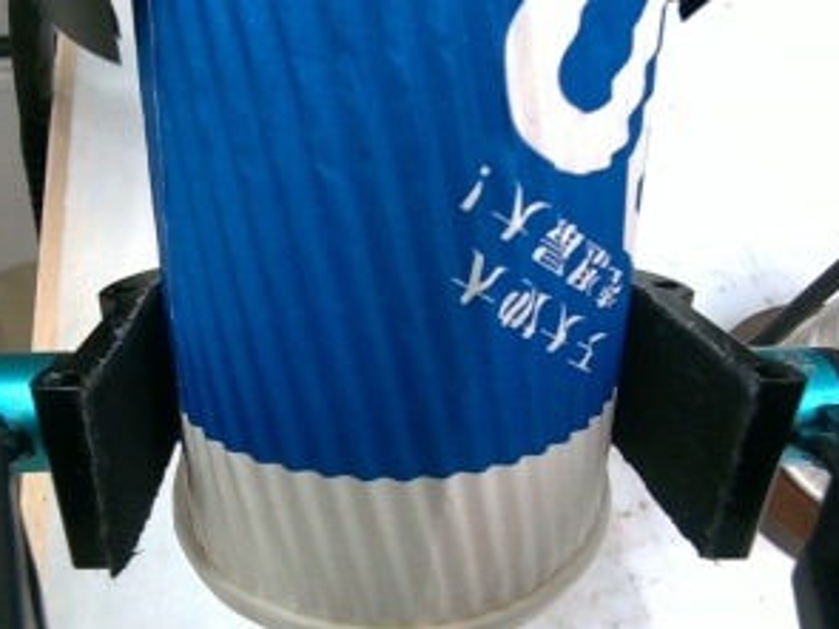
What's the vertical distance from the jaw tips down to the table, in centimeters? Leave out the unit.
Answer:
11.5
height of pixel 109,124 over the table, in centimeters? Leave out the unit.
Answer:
0.0
